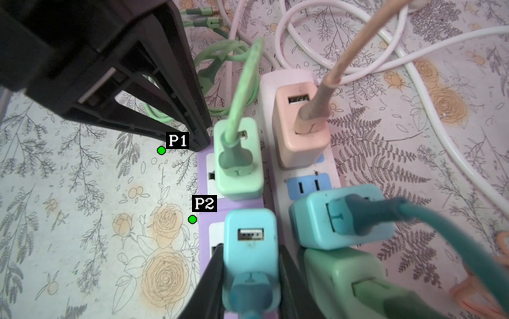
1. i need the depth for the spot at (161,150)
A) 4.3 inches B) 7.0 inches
B
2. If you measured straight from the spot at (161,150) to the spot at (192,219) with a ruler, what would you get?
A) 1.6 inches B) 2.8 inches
B
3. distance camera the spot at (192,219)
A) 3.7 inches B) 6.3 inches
B
